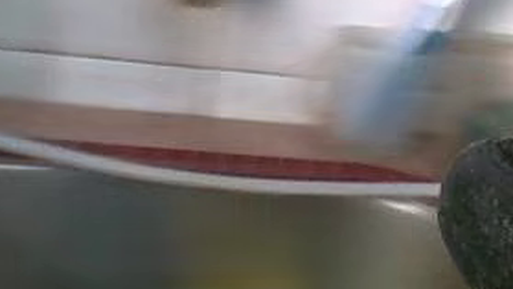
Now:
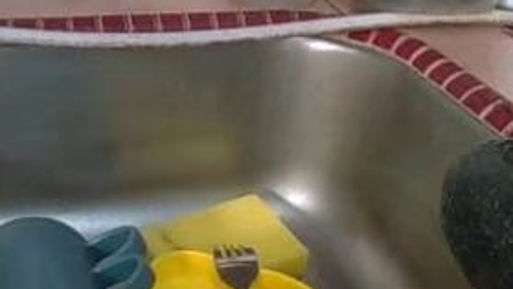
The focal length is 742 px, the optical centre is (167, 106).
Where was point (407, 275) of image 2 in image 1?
out of view
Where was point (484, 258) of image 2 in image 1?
on the gripper
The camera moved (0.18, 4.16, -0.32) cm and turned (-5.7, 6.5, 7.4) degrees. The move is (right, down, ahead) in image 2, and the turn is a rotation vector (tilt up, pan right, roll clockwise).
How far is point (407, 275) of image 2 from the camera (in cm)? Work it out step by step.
Match in image 1: out of view, so can't triangulate
Depth by eye ≈ 45.9 cm
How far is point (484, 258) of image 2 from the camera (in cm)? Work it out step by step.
Match in image 1: it moves with the camera, so can't triangulate
Depth by eye ≈ 9.2 cm
